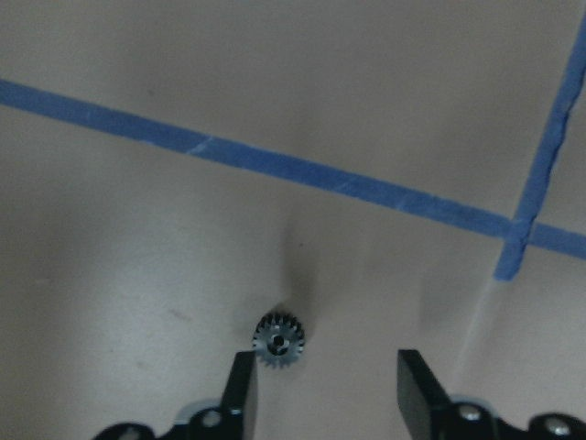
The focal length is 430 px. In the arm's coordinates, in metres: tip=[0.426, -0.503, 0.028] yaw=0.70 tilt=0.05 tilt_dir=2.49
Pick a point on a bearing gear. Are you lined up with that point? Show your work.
Bearing gear: pixel (280, 341)
Spot straight below the gripper: (322, 342)
Offset right in the picture ≈ -0.019 m
Offset up in the picture ≈ 0.001 m
Picture right, in the arm's axes = (cos(yaw), sin(yaw)) = (cos(0.70), sin(0.70)) = (0.765, 0.644)
Picture up, in the arm's axes = (-sin(yaw), cos(yaw)) = (-0.644, 0.765)
Move = offset right * picture right + offset up * picture up = -0.019 * (0.765, 0.644) + 0.001 * (-0.644, 0.765) = (-0.015, -0.011) m
Goal = tip + move = (0.426, -0.503) + (-0.015, -0.011) = (0.411, -0.514) m
Length of the move = sqrt((-0.015)^2 + (-0.011)^2) = 0.019 m
Lined up (within 0.02 m)? 0.019 < 0.02, so yes
